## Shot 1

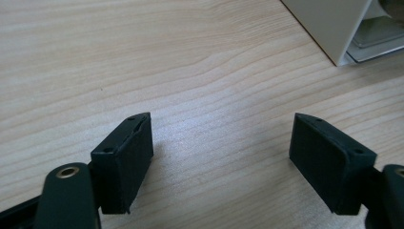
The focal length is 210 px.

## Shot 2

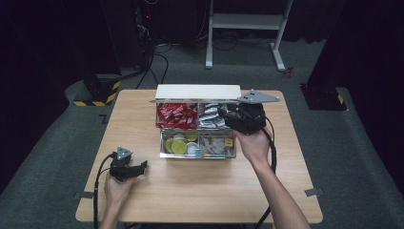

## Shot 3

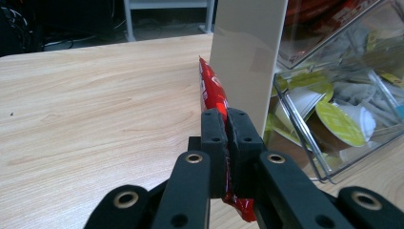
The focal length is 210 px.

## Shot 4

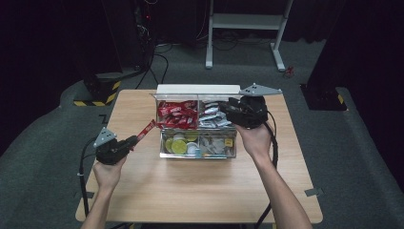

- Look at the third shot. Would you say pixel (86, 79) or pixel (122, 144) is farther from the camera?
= pixel (86, 79)
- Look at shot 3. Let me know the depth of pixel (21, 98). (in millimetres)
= 281
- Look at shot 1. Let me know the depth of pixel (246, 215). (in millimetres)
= 95
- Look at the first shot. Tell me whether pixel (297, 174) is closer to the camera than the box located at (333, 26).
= yes
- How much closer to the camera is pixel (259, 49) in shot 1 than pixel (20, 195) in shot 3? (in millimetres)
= 51
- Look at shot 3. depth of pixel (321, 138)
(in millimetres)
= 186
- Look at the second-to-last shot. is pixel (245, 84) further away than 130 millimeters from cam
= yes
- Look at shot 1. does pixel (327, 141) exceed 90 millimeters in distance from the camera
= no
